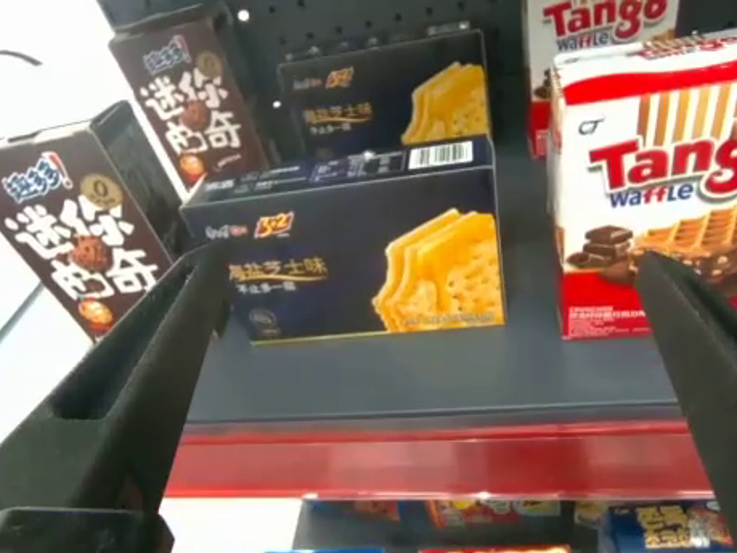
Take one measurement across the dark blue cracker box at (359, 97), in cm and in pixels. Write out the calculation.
Real size ≈ 15.6 cm
Endpoints: (289, 108), (486, 78)
Apparent size = sqrt((486 - 289)^2 + (108 - 78)^2) = 199 px
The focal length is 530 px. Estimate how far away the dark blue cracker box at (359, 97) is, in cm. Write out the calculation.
Distance from the camera = focal length * real size / apparent size = 530 * 15.6 / 199 = 41.5 cm
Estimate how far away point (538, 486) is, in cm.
26.3
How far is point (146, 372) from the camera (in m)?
0.085
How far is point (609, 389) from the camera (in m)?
0.263
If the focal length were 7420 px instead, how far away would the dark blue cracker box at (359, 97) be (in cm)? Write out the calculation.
Distance from the camera = focal length * real size / apparent size = 7420 * 15.6 / 199 = 581.7 cm
